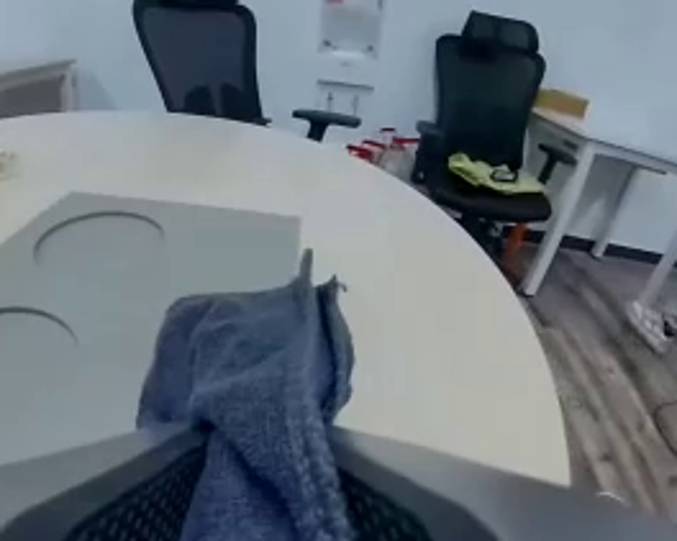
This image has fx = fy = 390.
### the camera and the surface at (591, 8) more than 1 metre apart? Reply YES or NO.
YES.

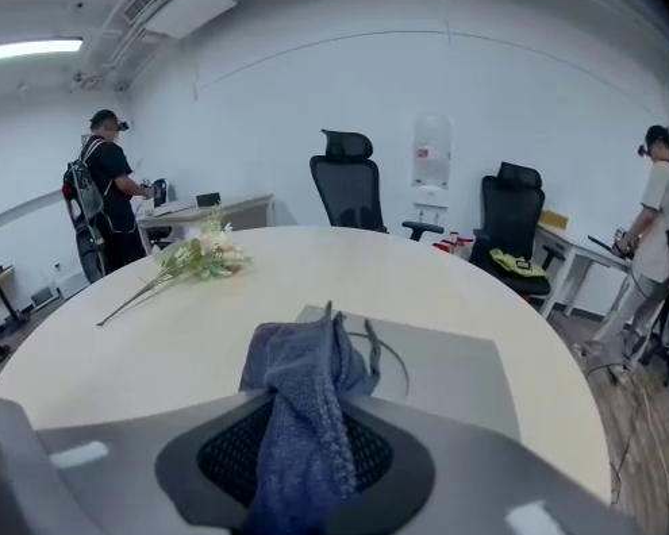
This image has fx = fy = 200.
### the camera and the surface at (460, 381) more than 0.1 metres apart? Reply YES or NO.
YES.

